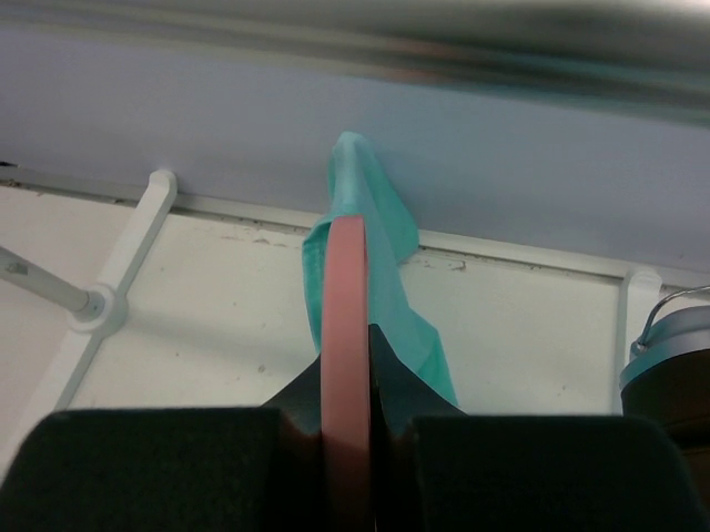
the rail seen at column 444, row 50 depth value: 29 cm.
depth of point column 476, row 405: 43 cm.
point-to-point distance the headphones seen at column 667, row 371–the rail seen at column 444, row 50: 24 cm.
the headphones seen at column 667, row 371 camera range: 17 cm.
sensor-to-point column 330, row 314 distance: 9 cm.
point column 160, row 304 distance from viewpoint: 50 cm.
